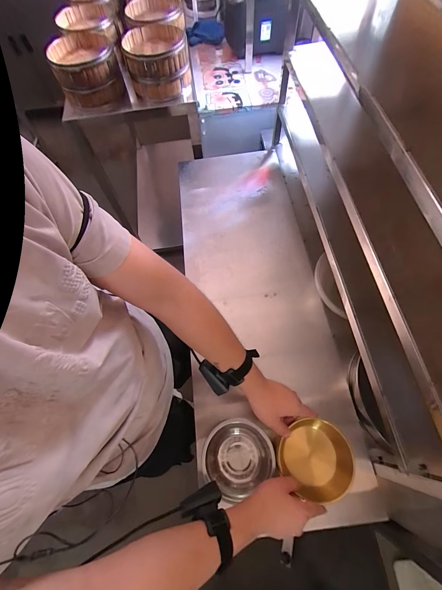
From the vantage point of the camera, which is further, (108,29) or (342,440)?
(108,29)

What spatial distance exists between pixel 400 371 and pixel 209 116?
1.217 metres

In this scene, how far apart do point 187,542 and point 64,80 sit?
4.090 feet

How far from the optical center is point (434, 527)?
70.0 cm

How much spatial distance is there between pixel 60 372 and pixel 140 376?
151 millimetres

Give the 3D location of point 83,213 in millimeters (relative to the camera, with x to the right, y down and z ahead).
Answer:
(-144, -85, 277)

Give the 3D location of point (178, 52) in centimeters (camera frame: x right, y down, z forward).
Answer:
(-13.6, -77.8, 84.9)

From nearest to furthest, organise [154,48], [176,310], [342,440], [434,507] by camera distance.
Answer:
[176,310] → [342,440] → [434,507] → [154,48]

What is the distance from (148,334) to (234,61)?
1.493 metres

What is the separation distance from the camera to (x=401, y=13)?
1.915 ft

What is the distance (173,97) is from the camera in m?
0.942

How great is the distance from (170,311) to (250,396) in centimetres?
22.5

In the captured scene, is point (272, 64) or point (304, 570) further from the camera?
point (272, 64)

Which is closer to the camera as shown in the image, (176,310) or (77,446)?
(77,446)

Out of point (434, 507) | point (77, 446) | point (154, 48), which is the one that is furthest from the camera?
point (154, 48)

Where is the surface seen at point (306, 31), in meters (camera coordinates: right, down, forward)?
(0.344, -1.059, 1.065)

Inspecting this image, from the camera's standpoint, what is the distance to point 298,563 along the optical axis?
105.9 cm

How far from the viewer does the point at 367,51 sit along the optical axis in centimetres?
80.2

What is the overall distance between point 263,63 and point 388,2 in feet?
2.701

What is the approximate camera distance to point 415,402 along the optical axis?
60.9cm

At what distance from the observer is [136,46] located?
0.920 meters

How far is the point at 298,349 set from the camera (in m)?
0.822

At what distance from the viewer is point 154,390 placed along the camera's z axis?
427 mm
